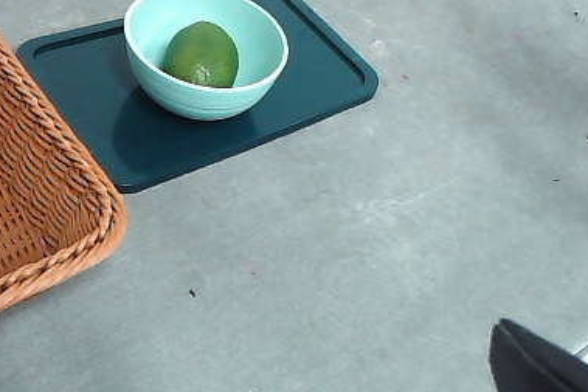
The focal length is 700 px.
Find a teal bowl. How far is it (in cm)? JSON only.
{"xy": [162, 11], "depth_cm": 53.3}
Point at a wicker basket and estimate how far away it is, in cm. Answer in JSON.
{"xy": [3, 208], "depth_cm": 43.6}
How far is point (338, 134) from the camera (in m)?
0.551
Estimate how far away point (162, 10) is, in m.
0.533
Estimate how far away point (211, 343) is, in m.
0.412
